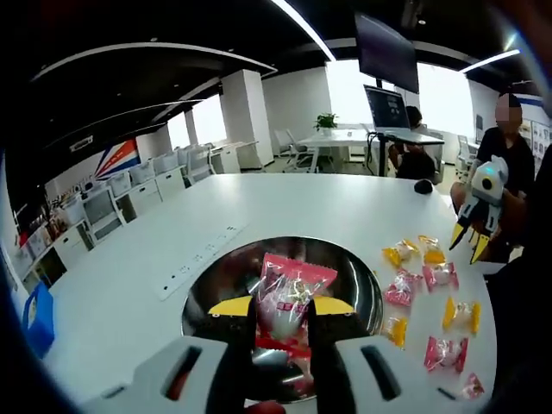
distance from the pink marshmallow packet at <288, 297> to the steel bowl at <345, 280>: 4.0 in
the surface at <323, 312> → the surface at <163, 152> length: 290.8 in
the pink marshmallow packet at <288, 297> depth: 4.1 in
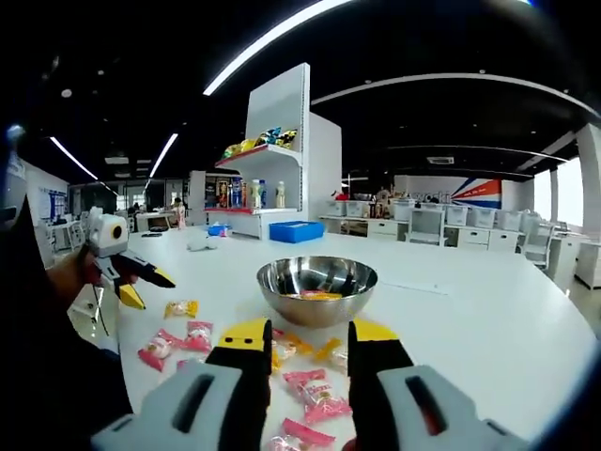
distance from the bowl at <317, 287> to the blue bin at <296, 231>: 24.7 in
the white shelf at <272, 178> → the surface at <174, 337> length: 49.9 in
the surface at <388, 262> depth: 25.8 in
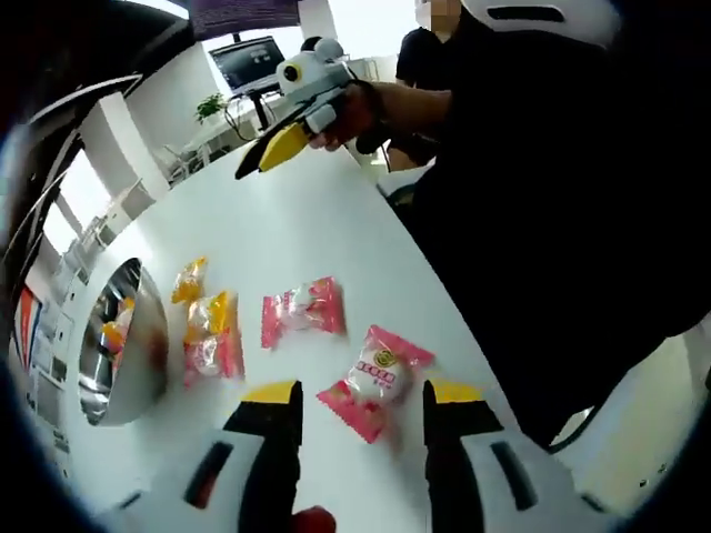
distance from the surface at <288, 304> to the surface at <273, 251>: 3.8 in
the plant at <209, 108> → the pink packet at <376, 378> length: 118.2 in
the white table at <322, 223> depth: 10.4 in
